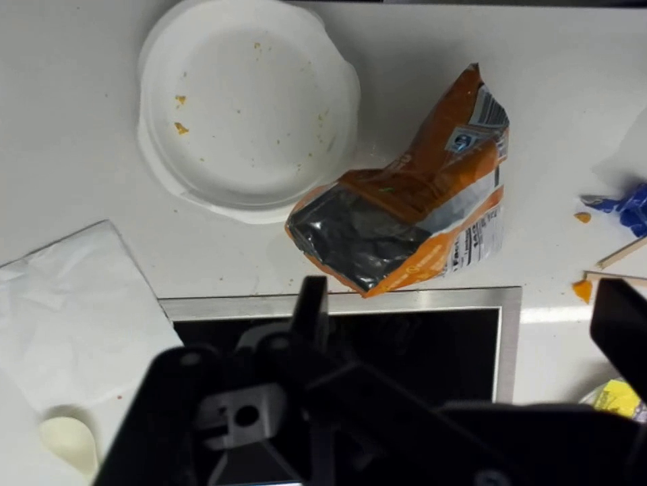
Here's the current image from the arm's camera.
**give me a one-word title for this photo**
leftovers

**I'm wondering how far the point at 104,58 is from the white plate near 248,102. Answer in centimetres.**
About 9.3 cm apart.

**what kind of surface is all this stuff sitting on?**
it's a plain white tabletop or counter with a dark, metal-edged rectangle set in it.

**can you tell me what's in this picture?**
a robot gripper is over a messy white surface with a crumb-covered plate, a crumpled snack bag, a napkin, a spoon and some scattered bits.

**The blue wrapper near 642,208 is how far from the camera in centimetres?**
The camera is 35.8 cm from the blue wrapper near 642,208.

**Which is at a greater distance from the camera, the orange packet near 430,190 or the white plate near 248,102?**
The white plate is farther.

